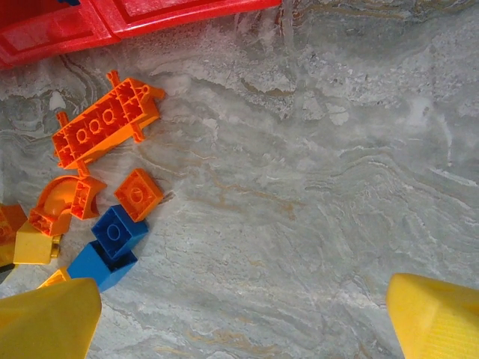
**Question:** Sideways adjustment for the yellow brick seen at (35, 248)?
**Answer:** left: 0.192 metres

**Question:** how far sideways is the studded blue brick seen at (115, 231) from the tool tip
**Answer:** left: 0.101 metres

**Question:** Given the gripper's current pointing direction, how far ahead of the fingertips is the yellow brick seen at (35, 248)?
**Answer:** 0.148 metres

**Question:** After a 0.054 metres push forward along its pointing axis, is the end effector still shy of the studded blue brick seen at (115, 231)?
**Answer:** yes

